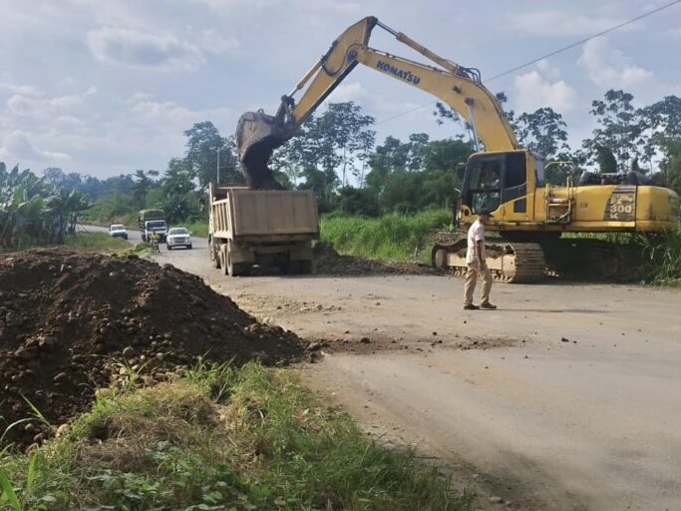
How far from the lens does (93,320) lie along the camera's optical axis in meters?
7.02

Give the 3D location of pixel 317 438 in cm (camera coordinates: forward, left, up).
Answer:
(449, 14, -113)

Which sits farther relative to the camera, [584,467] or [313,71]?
[313,71]

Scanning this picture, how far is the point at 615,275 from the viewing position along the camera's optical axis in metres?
16.7

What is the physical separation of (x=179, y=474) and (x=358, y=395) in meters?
2.79

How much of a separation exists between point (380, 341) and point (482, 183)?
31.4 feet

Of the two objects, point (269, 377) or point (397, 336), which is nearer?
point (269, 377)

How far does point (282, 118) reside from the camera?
20955 mm

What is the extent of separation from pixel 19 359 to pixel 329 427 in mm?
3135

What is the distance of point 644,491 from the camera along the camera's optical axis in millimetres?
4160

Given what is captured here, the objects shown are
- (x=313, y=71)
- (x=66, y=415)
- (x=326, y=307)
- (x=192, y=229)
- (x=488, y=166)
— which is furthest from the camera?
(x=192, y=229)

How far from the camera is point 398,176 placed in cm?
4713

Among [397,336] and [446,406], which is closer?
[446,406]

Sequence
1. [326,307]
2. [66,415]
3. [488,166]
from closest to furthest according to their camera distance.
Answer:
[66,415] < [326,307] < [488,166]

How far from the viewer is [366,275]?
1848 centimetres

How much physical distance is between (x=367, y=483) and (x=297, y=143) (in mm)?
60894

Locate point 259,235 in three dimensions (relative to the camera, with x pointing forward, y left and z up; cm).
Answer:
(1847, 205, 52)

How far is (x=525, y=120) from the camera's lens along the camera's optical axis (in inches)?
2255

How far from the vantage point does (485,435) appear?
17.0ft

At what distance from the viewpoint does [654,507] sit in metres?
3.96

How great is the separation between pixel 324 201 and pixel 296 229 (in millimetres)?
28926

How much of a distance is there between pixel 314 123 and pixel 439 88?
47.6m

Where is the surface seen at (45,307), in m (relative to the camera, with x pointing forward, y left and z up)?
(7.54, 3.07, -0.54)
